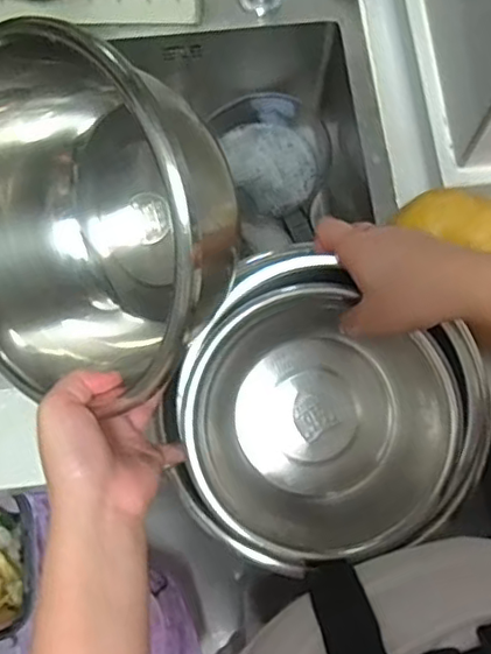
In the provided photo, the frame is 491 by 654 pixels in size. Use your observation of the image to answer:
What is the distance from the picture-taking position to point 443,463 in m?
0.48

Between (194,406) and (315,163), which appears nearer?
(194,406)

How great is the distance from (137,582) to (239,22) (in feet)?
1.97

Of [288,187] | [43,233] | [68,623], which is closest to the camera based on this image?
[68,623]

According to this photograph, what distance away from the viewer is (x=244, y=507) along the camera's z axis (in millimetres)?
484

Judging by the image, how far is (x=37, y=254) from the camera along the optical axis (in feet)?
1.69

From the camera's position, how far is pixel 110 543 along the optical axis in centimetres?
38.7

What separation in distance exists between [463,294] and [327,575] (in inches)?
7.55

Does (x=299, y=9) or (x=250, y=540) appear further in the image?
(x=299, y=9)

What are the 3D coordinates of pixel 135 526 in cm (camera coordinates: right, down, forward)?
(-6.4, 11.7, 40.1)

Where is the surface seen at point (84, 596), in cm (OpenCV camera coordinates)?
(-8.7, 14.6, 36.9)

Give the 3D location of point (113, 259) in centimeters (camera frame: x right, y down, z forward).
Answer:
(-9.9, -5.1, 51.7)

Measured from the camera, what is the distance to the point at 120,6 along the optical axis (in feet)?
2.38

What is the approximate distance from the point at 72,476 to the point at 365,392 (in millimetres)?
256

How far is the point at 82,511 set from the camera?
0.39 m

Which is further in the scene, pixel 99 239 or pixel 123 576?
pixel 99 239

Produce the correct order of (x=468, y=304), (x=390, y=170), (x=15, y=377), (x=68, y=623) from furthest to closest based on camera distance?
(x=390, y=170)
(x=15, y=377)
(x=468, y=304)
(x=68, y=623)

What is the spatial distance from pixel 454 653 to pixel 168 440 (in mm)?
255

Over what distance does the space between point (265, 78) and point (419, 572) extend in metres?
0.65

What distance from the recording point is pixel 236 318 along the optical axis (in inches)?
18.96

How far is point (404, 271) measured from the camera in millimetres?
419

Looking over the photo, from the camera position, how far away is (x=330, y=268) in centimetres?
47.8

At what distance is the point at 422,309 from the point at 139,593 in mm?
236
